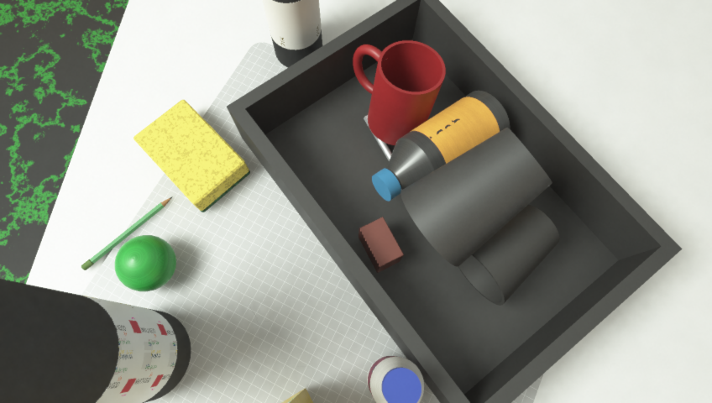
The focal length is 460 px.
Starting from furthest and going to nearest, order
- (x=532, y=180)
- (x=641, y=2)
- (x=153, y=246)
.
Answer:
1. (x=641, y=2)
2. (x=153, y=246)
3. (x=532, y=180)

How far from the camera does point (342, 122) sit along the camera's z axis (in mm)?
547

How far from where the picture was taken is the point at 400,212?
514mm

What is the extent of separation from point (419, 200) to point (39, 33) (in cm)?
149.5

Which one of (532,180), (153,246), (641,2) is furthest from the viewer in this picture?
(641,2)

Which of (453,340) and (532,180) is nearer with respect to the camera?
(532,180)

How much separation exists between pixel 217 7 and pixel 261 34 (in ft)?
0.232

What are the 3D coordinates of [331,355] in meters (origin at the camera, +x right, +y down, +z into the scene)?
(-0.025, 0.156, 0.470)

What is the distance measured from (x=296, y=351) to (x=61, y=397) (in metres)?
0.235

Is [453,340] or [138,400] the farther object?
[453,340]

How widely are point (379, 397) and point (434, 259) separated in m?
0.170

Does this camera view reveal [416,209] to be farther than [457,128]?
No

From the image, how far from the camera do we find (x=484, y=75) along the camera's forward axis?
504mm

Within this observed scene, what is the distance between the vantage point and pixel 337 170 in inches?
20.78

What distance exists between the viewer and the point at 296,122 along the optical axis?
0.545m

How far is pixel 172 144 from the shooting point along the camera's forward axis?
50.1 cm

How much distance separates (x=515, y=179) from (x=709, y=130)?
0.359 meters

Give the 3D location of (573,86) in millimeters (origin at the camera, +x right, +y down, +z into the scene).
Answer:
(269, -142, 572)

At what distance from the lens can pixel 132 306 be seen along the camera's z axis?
0.395 meters

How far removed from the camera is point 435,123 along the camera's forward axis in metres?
0.458

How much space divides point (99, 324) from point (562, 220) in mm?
455

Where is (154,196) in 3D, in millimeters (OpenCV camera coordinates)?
(-225, -6, 518)

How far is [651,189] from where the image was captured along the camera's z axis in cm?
53.3
